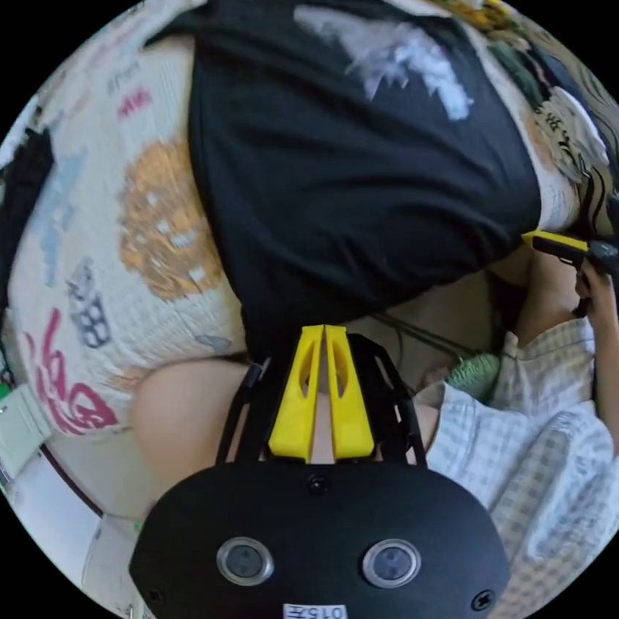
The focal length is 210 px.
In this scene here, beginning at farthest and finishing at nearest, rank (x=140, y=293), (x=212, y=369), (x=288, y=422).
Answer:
(x=212, y=369)
(x=140, y=293)
(x=288, y=422)

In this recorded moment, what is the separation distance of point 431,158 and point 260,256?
214 mm

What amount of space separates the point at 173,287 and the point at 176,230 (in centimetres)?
5.1

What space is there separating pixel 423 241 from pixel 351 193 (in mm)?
91

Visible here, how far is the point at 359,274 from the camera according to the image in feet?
0.63

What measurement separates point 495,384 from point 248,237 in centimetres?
38.9

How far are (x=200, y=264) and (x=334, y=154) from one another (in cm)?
15.6

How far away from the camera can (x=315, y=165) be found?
0.16m

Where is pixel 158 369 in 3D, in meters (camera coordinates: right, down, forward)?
(-0.164, 0.061, 0.184)

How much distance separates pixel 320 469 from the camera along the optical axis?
47 mm

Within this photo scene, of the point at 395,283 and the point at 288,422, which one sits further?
the point at 395,283

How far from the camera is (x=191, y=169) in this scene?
0.15 meters

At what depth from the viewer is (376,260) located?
7.42 inches

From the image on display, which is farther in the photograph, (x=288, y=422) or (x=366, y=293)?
(x=366, y=293)

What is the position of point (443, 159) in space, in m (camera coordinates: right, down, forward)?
(0.151, -0.179, 0.172)

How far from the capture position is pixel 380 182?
0.17 metres

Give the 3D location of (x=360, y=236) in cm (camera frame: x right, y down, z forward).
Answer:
(4.6, -6.7, 17.8)

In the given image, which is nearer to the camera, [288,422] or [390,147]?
[288,422]

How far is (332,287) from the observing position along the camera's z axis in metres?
0.19

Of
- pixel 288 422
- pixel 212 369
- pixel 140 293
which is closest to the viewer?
pixel 288 422

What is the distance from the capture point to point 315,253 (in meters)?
0.18

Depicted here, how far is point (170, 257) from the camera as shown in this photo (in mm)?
159

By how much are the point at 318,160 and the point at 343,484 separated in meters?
0.22
